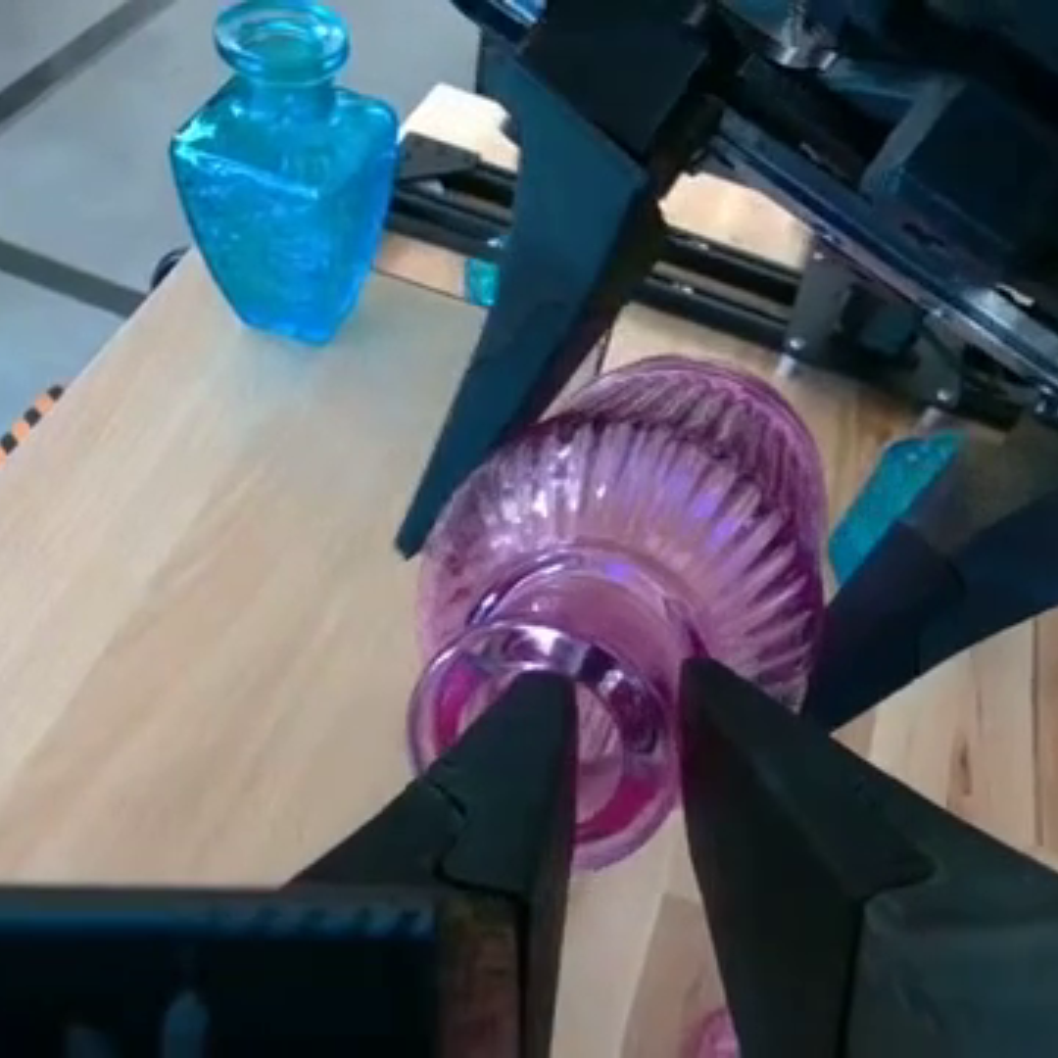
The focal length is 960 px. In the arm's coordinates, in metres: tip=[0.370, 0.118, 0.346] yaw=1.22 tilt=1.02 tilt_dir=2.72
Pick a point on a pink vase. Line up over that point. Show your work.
Pink vase: pixel (621, 553)
Going straight down, the gripper lands at: (640, 703)
Offset right in the image ≈ -0.001 m
Offset up in the image ≈ 0.021 m
Image right, in the arm's axes = (cos(yaw), sin(yaw)) = (cos(1.22), sin(1.22)) = (0.344, 0.939)
Image up, in the arm's axes = (-sin(yaw), cos(yaw)) = (-0.939, 0.344)
Move = offset right * image right + offset up * image up = -0.001 * (0.344, 0.939) + 0.021 * (-0.939, 0.344) = (-0.020, 0.006) m
New position = tip + move = (0.370, 0.118) + (-0.020, 0.006) = (0.350, 0.124) m
Length of the move = sqrt((-0.020)^2 + 0.006^2) = 0.021 m
Lined up already (within 0.02 m)? 0.021 >= 0.02, so no
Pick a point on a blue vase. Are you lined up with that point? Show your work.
Blue vase: pixel (283, 151)
Going straight down, the gripper lands at: (640, 703)
Offset right in the image ≈ -0.098 m
Offset up in the image ≈ 0.272 m
Image right, in the arm's axes = (cos(yaw), sin(yaw)) = (cos(1.22), sin(1.22)) = (0.344, 0.939)
Image up, in the arm's axes = (-sin(yaw), cos(yaw)) = (-0.939, 0.344)
Move = offset right * image right + offset up * image up = -0.098 * (0.344, 0.939) + 0.272 * (-0.939, 0.344) = (-0.289, 0.002) m
New position = tip + move = (0.370, 0.118) + (-0.289, 0.002) = (0.081, 0.120) m
Length of the move = sqrt((-0.289)^2 + 0.002^2) = 0.289 m
Lined up (within 0.02 m)? 0.289 >= 0.02, so no
